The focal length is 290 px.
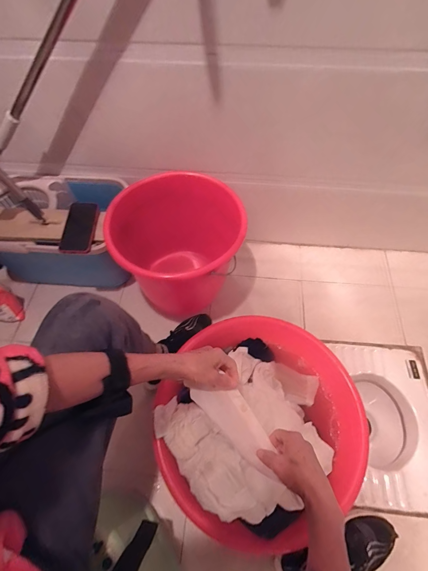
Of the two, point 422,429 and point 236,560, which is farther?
point 422,429

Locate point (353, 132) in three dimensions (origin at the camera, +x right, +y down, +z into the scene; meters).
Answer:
(0.358, -0.393, 0.745)

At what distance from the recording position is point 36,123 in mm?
737

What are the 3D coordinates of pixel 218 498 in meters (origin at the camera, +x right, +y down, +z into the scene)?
(0.009, 0.399, 0.542)

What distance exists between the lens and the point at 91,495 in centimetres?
43.7

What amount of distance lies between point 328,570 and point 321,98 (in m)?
0.856

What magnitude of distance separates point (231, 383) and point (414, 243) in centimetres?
91.8

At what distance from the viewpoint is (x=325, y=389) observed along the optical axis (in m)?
0.753

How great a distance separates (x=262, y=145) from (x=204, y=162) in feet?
0.564

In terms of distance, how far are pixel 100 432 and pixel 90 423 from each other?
0.062 m

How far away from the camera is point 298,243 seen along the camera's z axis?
1076 millimetres

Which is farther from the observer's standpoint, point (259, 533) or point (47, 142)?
point (47, 142)

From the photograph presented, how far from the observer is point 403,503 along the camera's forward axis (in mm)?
700

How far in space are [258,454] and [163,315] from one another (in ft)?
1.803

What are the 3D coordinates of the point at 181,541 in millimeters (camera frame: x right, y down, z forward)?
(-75, 590, 666)

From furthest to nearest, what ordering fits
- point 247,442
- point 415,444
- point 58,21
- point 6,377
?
point 415,444, point 58,21, point 247,442, point 6,377

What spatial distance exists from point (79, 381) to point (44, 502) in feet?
0.644

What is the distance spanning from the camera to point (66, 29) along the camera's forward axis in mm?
559

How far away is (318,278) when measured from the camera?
1015 mm

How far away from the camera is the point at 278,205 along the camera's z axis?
0.953 meters

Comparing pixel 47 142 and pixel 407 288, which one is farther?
pixel 407 288

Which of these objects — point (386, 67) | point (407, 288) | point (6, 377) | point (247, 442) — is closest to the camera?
point (6, 377)

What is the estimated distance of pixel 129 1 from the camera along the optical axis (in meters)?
0.537
